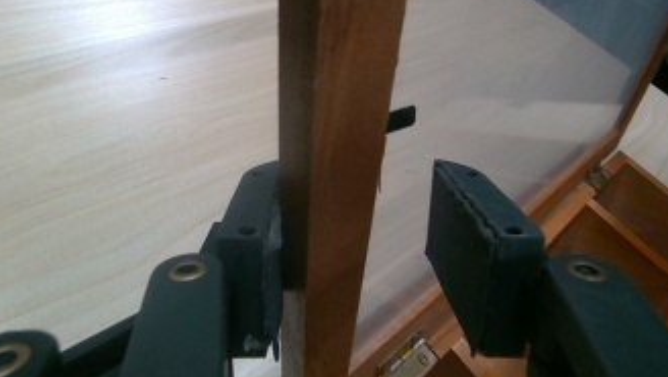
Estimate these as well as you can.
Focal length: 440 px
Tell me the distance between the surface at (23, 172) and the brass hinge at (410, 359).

Around 193 mm.

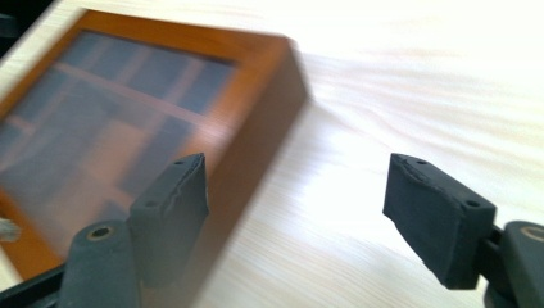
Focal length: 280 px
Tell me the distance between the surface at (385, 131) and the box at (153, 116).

Around 162 mm.

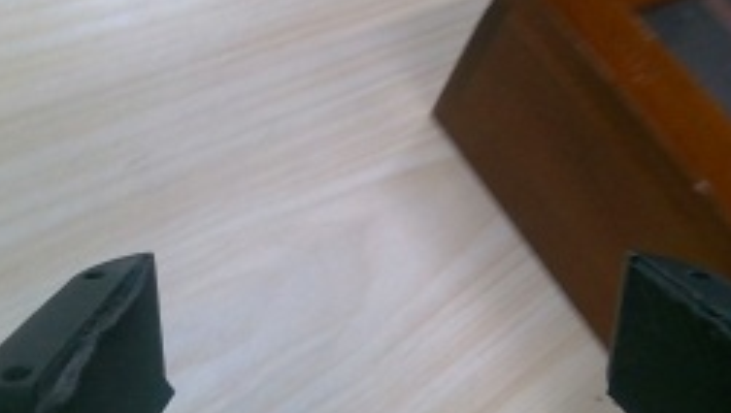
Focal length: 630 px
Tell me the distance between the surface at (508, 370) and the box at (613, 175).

Around 59 mm.

